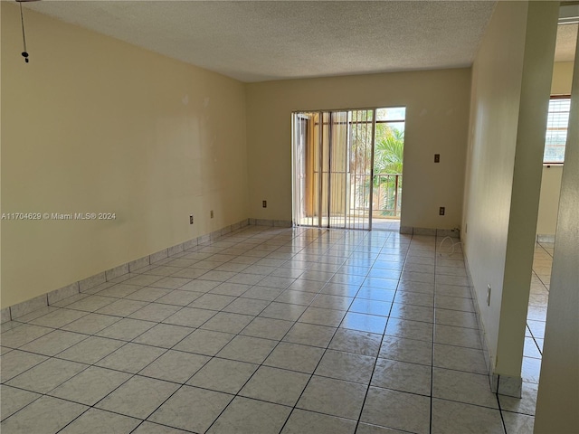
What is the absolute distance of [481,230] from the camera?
2.94m

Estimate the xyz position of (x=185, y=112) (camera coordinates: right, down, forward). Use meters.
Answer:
(-1.32, -1.32, 4.80)

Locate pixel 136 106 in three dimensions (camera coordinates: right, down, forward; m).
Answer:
(-1.61, -1.17, 4.00)

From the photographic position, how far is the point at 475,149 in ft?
13.0

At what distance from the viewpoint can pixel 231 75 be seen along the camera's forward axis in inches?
221

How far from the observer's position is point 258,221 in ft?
21.7

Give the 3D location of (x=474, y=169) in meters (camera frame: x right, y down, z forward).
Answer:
(1.91, -0.49, 3.93)

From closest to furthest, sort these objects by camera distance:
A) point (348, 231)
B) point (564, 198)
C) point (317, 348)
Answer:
point (564, 198)
point (317, 348)
point (348, 231)

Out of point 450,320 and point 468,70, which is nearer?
point 450,320

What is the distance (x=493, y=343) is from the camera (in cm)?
209

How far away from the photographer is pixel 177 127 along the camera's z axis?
4672 millimetres

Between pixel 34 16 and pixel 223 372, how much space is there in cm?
301

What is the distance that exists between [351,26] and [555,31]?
2.02 meters

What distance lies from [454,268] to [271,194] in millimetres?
3280

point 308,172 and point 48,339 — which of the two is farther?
point 308,172

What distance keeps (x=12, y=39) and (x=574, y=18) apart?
11.9 ft

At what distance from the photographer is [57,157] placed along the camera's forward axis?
3166 mm

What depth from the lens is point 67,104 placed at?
3.25 metres

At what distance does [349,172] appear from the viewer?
239 inches

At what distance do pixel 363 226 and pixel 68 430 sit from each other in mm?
5089

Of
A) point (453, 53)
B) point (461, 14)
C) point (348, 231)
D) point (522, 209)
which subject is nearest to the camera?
point (522, 209)

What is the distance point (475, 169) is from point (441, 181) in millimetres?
1774

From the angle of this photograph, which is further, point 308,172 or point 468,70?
point 308,172
